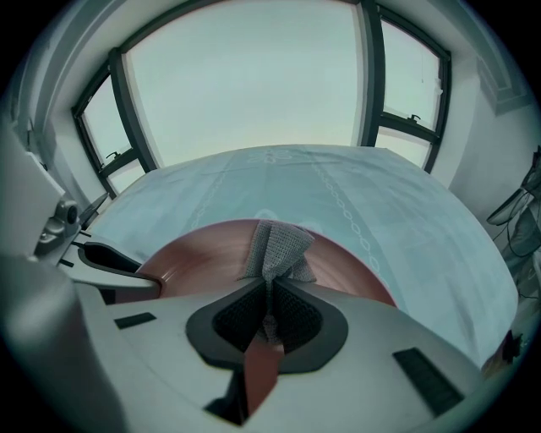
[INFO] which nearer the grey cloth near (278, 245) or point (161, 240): The grey cloth near (278, 245)
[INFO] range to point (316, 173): 11.2 inches
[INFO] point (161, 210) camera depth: 9.5 inches
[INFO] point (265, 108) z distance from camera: 25.5 inches
